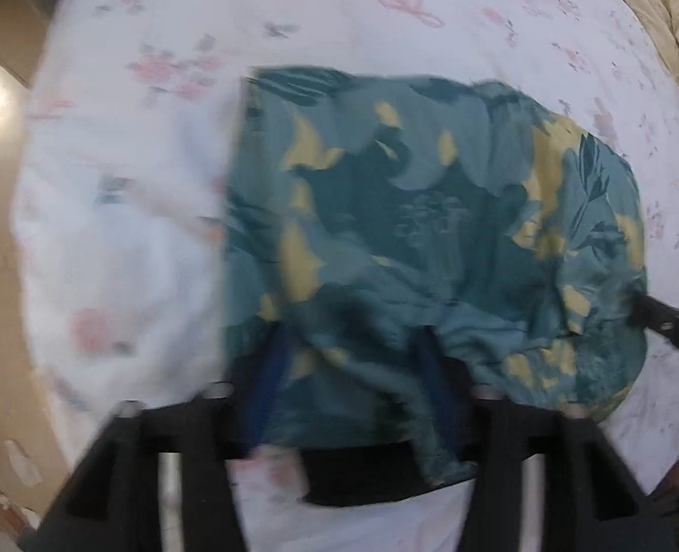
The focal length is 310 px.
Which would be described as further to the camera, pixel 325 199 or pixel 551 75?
pixel 551 75

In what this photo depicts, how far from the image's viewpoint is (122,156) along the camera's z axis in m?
0.121

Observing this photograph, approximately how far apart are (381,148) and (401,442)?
0.135 meters

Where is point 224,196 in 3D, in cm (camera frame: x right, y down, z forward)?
(-5.2, -3.6, 13.4)

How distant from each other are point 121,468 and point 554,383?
197mm

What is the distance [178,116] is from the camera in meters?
0.129

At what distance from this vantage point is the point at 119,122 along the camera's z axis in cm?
12.1

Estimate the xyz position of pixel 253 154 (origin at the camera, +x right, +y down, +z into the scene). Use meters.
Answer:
(-0.039, -0.053, 0.129)

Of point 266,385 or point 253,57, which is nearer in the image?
point 266,385

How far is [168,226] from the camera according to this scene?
0.126m

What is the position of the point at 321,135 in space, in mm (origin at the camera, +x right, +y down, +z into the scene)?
(-8, -62, 130)

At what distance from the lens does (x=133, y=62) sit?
12.2cm

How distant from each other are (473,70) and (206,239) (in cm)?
19.7

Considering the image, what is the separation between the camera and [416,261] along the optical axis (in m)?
0.137

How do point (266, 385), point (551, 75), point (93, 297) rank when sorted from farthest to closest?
point (551, 75) → point (93, 297) → point (266, 385)

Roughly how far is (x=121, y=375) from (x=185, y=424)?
7.9cm

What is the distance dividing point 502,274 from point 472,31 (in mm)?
185

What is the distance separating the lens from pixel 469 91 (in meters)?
0.139

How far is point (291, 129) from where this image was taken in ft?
0.419

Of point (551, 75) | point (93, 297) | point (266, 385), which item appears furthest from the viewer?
point (551, 75)

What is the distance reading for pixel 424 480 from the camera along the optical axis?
0.418ft

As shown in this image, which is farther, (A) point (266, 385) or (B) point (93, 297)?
(B) point (93, 297)

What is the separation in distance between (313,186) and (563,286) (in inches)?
5.58
